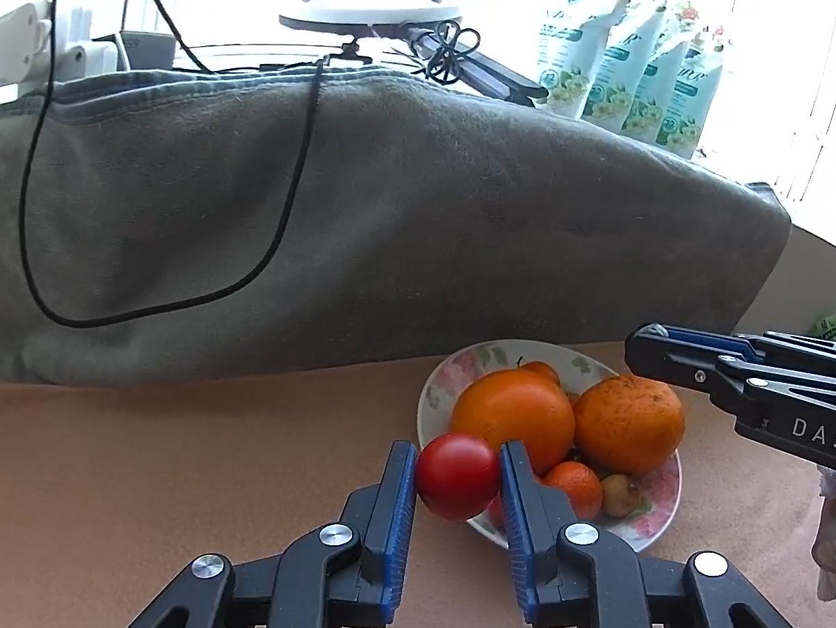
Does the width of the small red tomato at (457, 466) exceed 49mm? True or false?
False
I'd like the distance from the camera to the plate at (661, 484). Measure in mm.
Around 243mm
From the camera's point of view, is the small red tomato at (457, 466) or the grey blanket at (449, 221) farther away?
The grey blanket
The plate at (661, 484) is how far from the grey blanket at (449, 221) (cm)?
Around 20.8cm
